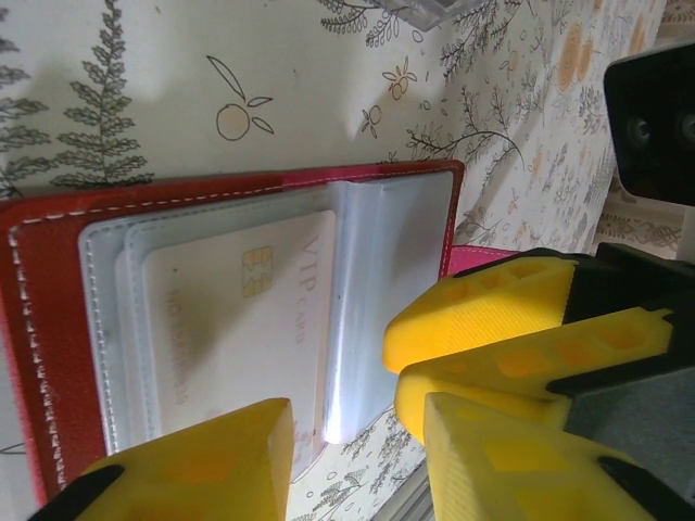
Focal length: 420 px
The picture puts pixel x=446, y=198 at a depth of 167 millimeters.
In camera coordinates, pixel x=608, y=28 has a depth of 320 millimeters.
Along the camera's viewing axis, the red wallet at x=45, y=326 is 70 millimeters out.
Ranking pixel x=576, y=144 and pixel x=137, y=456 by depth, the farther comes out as pixel x=576, y=144.
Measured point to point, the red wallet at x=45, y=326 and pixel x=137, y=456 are 27 millimeters apart.
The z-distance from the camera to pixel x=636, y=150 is 129 millimeters.
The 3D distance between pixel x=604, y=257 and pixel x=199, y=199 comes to 131 millimeters.
